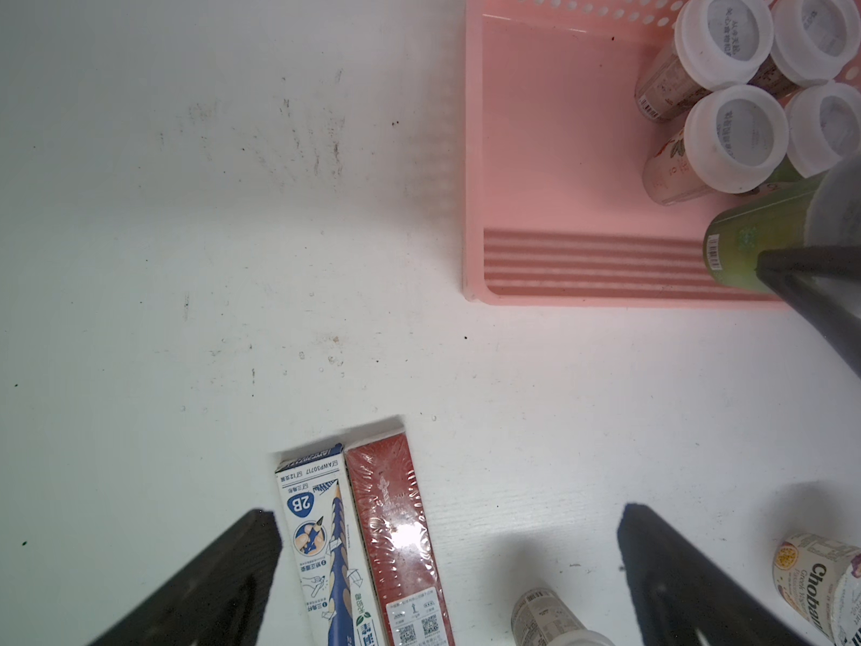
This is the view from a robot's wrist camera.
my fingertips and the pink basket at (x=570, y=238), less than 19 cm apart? no
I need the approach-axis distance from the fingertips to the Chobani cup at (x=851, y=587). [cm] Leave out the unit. 10.6
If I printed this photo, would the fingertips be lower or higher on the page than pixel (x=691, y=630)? higher
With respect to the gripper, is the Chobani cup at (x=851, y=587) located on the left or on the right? right
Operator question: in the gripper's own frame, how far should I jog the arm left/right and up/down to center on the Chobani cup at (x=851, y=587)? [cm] right by 32.1, then down by 22.3
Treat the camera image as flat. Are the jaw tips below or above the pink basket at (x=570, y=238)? below
